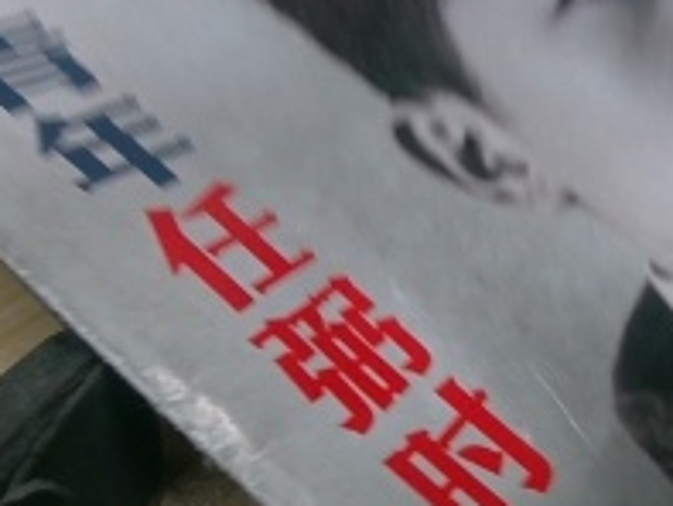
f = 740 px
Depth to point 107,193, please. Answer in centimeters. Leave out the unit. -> 9.8
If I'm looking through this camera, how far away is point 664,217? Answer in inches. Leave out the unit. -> 4.2
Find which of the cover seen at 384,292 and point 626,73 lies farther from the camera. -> point 626,73
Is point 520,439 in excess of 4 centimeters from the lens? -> yep
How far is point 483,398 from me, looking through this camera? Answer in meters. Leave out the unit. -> 0.092
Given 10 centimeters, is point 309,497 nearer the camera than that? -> yep
